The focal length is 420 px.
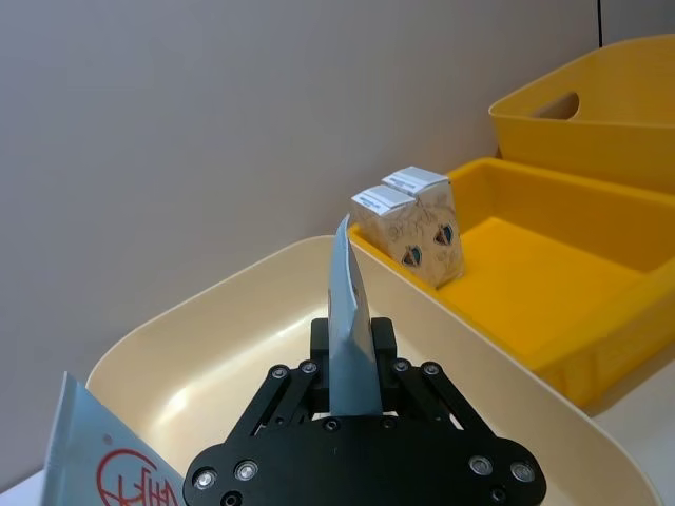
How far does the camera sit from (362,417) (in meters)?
0.12

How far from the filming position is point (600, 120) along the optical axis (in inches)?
19.11

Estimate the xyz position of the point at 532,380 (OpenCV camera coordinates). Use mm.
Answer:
(91, 58, 192)

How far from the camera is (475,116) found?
1.444 feet

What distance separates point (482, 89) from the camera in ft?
1.42

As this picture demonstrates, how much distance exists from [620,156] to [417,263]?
0.17 meters

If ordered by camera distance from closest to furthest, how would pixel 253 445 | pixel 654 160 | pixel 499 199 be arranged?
pixel 253 445 < pixel 654 160 < pixel 499 199

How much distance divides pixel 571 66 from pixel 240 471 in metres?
0.52

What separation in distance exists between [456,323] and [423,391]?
4.29 inches

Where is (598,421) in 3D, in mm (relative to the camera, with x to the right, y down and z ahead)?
(156, 99, 245)

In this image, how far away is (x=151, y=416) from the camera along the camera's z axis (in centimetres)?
37.0

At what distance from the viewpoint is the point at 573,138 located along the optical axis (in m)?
0.33

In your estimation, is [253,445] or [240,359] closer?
[253,445]

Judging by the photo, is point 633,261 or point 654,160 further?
point 633,261

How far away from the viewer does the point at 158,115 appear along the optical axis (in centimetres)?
32.8

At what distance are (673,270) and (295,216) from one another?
28.9cm

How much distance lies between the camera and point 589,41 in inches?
18.29

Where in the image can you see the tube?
(346, 285)
